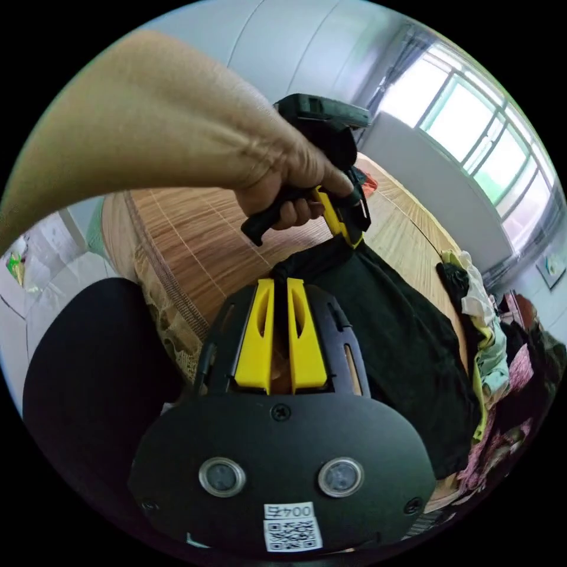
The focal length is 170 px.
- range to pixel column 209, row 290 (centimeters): 17.9
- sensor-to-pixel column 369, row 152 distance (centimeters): 149.0
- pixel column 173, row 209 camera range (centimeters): 21.9
